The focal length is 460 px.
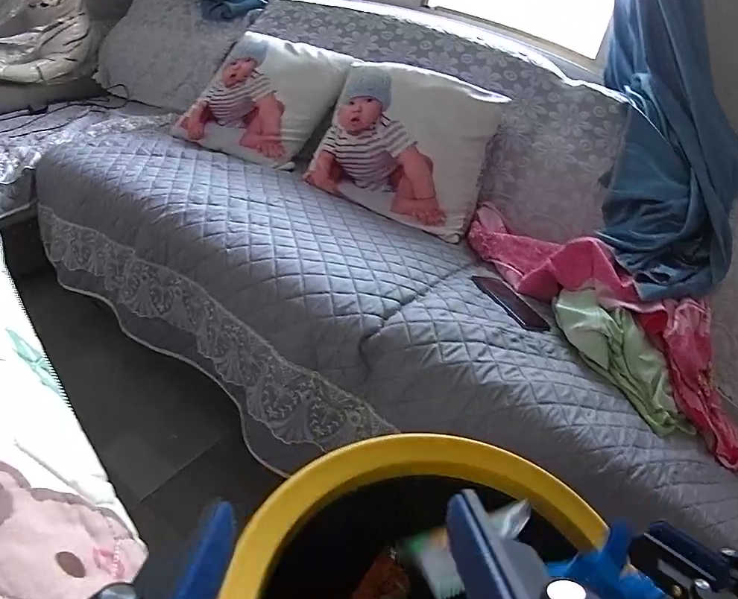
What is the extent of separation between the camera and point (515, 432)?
1.715 ft

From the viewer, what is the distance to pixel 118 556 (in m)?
0.190

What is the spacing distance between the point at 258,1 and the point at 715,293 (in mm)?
1584

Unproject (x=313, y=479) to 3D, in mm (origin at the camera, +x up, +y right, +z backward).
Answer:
(-98, -30, -235)

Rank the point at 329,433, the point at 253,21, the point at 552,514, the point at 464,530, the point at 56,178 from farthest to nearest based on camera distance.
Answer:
1. the point at 253,21
2. the point at 56,178
3. the point at 329,433
4. the point at 552,514
5. the point at 464,530

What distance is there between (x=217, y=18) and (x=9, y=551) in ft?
5.559

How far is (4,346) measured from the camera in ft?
0.809

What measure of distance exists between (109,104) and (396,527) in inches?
67.45

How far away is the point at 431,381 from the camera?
564 millimetres

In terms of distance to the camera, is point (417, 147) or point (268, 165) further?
point (268, 165)

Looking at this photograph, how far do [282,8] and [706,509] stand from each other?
5.390 ft

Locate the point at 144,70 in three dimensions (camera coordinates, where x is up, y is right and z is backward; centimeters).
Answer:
(93.3, -82.6, -146.4)

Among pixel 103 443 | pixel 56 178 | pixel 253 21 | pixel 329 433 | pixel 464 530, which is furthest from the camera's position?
pixel 253 21

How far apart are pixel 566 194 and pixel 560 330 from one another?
0.388 m

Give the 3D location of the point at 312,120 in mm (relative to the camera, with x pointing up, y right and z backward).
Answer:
(458, -133, -1093)

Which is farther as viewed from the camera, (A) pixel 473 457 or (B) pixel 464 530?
(A) pixel 473 457

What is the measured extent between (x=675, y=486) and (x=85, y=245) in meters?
1.119

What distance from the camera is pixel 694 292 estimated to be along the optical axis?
70.1 centimetres

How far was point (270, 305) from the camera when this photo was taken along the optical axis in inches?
24.24

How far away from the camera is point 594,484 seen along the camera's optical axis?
481 millimetres

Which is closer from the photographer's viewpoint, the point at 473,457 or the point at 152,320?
the point at 473,457

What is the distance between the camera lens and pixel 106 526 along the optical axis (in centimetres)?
20.0

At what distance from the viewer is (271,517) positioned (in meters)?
0.208
